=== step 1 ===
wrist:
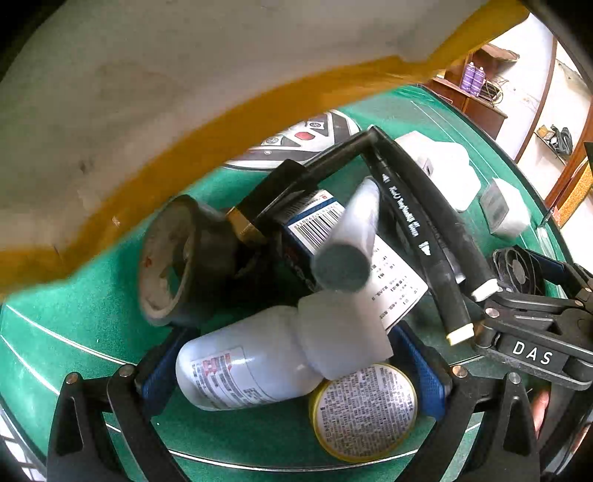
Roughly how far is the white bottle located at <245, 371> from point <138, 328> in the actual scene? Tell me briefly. The actual distance between the white bottle located at <245, 371> and point <138, 328> is close to 9.3cm.
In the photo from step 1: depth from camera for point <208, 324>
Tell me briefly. Relative to the camera, point <208, 324> sits at a depth of 11.6cm.
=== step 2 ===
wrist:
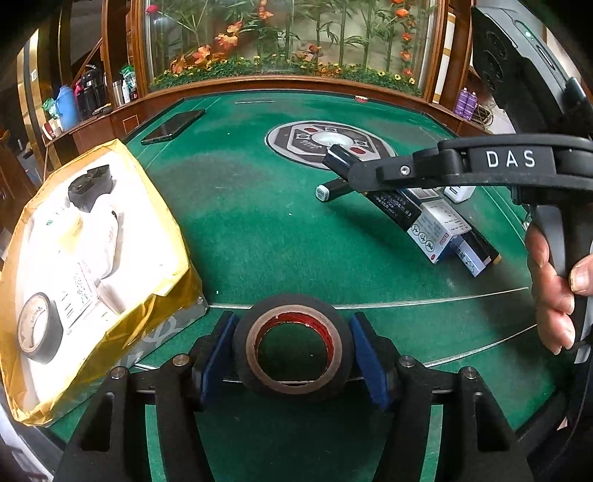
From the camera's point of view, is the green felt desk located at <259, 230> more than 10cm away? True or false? true
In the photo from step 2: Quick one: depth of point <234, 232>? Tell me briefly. The distance from the camera to point <234, 232> is 17.4cm.
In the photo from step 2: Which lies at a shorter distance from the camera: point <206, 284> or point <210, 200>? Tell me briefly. Of point <206, 284> and point <210, 200>, the camera is closer to point <206, 284>.
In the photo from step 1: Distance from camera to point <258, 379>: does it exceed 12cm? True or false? false
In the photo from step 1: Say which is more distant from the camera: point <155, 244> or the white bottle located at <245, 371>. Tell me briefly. Depth comparison of point <155, 244> and the white bottle located at <245, 371>: the farther is point <155, 244>.
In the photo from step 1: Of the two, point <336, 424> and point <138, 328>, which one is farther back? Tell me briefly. Measured from the camera, the farther of point <336, 424> and point <138, 328> is point <138, 328>.
